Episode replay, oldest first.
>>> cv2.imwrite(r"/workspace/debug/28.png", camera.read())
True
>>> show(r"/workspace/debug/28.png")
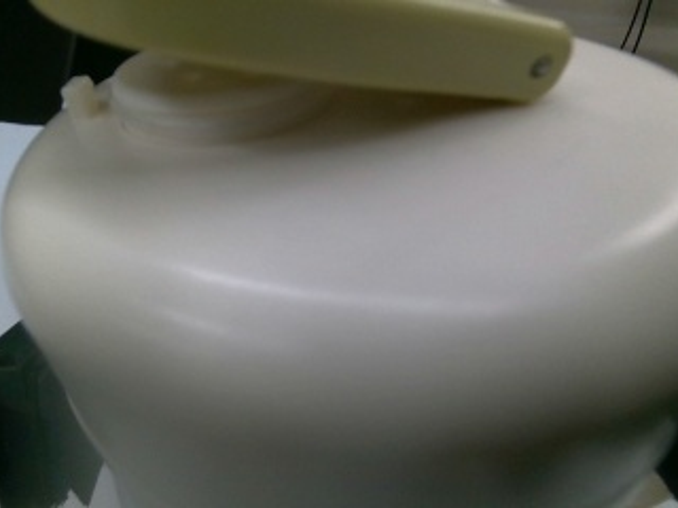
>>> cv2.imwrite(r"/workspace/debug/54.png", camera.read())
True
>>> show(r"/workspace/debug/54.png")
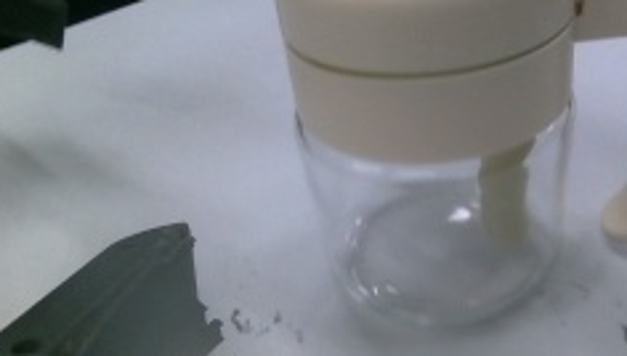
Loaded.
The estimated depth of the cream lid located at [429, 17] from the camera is 12.4 centimetres.
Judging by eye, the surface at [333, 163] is 16.1 centimetres from the camera.
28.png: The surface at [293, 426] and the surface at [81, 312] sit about 3.2 centimetres from each other.
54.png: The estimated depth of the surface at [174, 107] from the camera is 35.1 centimetres.
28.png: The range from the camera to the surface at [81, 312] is 5.8 centimetres.
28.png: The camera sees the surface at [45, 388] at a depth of 6.9 centimetres.
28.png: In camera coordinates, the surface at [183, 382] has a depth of 5.3 centimetres.
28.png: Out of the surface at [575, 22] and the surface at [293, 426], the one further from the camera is the surface at [575, 22].
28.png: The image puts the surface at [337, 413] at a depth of 5.0 centimetres.
